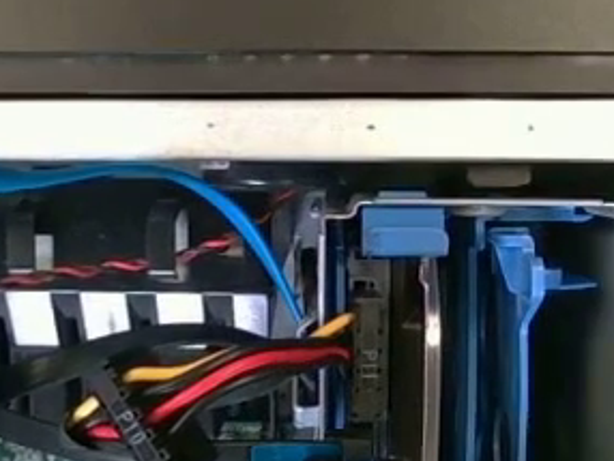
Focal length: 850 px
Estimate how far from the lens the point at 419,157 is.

5.9 inches

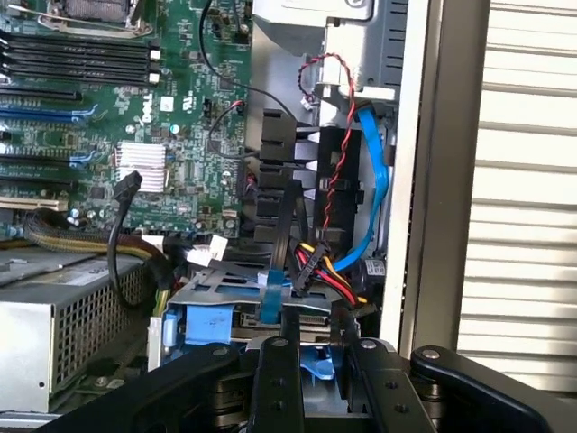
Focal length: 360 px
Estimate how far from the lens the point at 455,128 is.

7.5 inches

